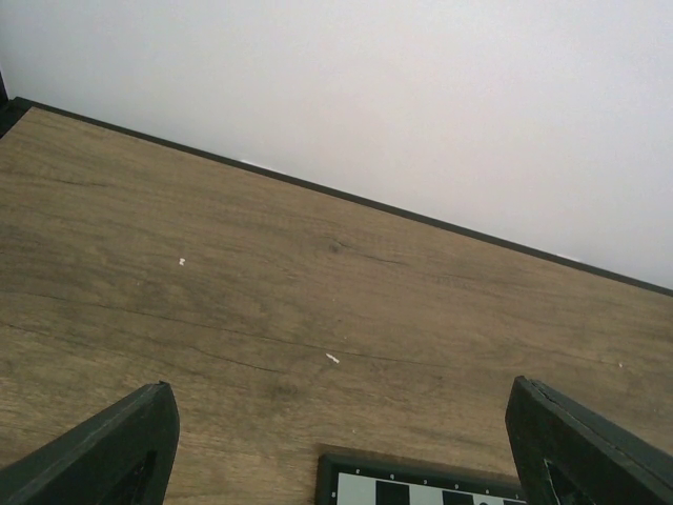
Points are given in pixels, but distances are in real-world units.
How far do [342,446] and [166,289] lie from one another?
0.725 feet

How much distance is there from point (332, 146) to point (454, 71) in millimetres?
176

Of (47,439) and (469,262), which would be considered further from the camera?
(469,262)

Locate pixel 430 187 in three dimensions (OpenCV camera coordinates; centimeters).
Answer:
(13.1, -10.0, 60.2)

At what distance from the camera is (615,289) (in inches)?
26.67

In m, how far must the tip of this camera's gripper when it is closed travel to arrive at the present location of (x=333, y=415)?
0.31

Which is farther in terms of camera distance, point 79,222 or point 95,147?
point 95,147

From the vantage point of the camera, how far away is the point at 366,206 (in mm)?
580

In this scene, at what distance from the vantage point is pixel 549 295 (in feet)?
1.99

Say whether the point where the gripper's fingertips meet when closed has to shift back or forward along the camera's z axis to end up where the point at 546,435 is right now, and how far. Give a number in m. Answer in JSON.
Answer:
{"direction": "back", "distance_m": 0.017}

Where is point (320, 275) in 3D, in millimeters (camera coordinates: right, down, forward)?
(-24, 22, 477)

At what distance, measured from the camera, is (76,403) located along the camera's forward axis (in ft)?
1.03

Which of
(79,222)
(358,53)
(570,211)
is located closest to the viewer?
(79,222)

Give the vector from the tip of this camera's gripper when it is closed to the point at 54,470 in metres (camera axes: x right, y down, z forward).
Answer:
(-0.041, -0.004, -0.038)

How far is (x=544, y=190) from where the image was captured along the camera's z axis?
0.60 metres

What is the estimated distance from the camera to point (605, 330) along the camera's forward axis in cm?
60.1

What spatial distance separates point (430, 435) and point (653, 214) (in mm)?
519

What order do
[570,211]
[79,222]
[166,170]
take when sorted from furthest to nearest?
1. [570,211]
2. [166,170]
3. [79,222]

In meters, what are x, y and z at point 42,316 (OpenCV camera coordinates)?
(-0.251, 0.051, 0.343)

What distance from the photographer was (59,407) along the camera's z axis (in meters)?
0.31

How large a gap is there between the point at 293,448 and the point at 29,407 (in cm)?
20.3

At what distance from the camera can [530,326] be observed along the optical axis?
55.1 cm

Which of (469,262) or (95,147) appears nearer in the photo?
(95,147)

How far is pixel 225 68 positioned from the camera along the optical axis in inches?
18.54

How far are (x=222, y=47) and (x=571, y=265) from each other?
0.64 m

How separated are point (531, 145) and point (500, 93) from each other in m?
0.10

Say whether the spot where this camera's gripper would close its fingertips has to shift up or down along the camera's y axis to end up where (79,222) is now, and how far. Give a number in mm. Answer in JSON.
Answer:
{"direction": "up", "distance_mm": 68}
